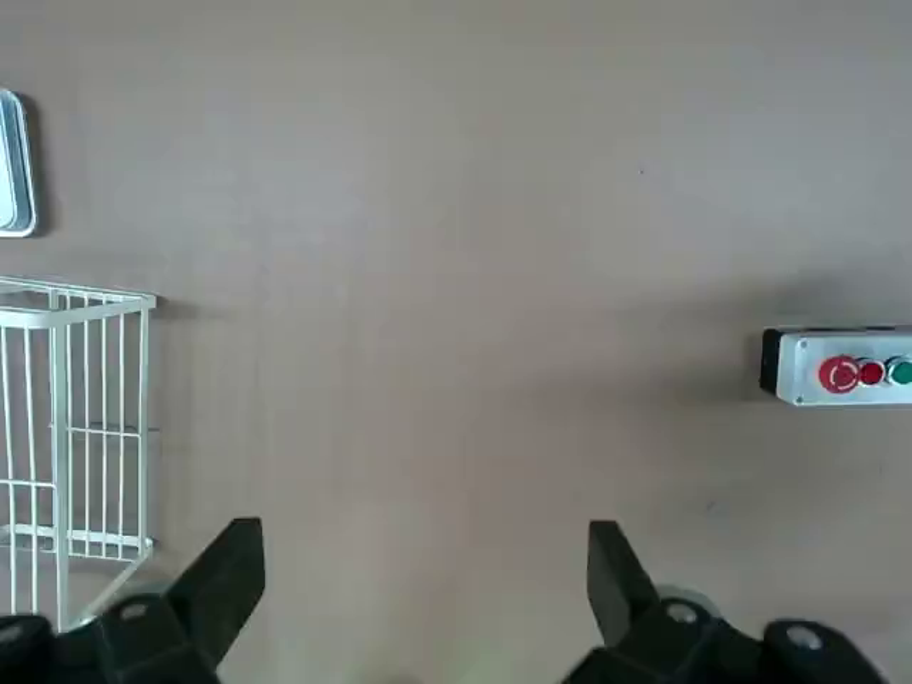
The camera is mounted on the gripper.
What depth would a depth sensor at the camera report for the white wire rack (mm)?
620

